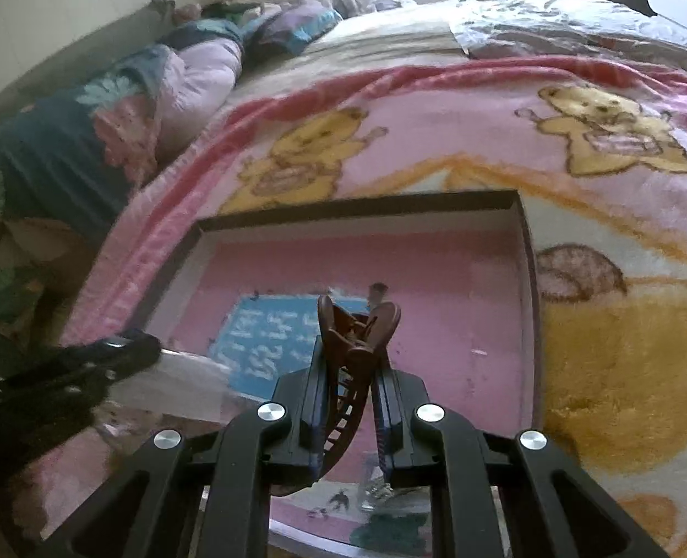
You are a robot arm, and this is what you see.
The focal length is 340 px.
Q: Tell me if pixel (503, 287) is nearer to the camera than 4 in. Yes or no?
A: No.
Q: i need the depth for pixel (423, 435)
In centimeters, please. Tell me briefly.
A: The z-distance from the camera to pixel (423, 435) is 7.4 cm.
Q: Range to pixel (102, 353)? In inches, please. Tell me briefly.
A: Seen from the camera, pixel (102, 353) lies at a depth of 5.7 in.
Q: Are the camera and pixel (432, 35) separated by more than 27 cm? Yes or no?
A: Yes.
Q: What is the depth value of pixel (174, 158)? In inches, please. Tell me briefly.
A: In this image, the depth of pixel (174, 158) is roughly 23.1 in.
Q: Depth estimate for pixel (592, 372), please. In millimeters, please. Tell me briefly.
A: From where the picture was taken, pixel (592, 372) is about 146 mm away.
